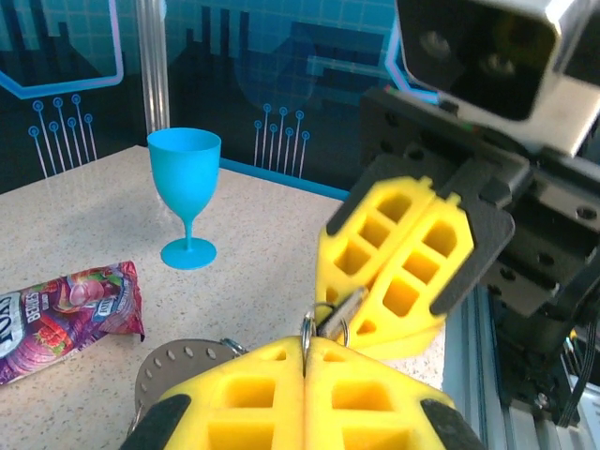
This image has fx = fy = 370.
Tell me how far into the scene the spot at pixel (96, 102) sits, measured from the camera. Along the camera's viewing axis, the spot at pixel (96, 102) is 711 mm out.
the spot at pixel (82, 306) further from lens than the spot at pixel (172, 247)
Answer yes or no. no
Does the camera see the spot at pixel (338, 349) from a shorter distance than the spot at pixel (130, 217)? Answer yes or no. yes
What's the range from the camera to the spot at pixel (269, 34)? The range from the camera to the spot at pixel (269, 34) is 696 mm.
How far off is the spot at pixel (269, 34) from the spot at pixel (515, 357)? The spot at pixel (515, 357) and the spot at pixel (269, 34) sit about 662 mm from each other.
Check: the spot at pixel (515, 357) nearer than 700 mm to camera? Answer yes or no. yes
